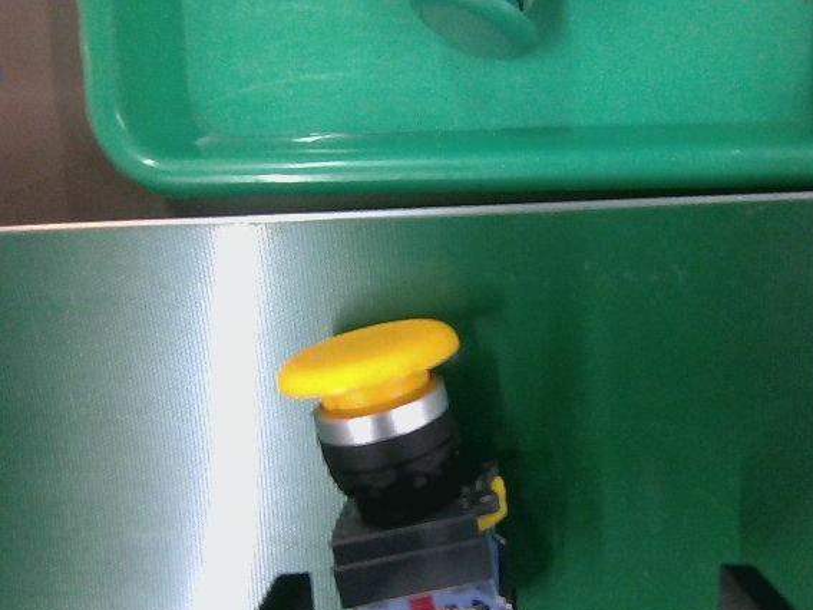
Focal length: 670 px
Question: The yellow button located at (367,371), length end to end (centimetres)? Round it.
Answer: 4 centimeters.

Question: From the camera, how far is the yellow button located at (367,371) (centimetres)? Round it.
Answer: 13 centimeters.

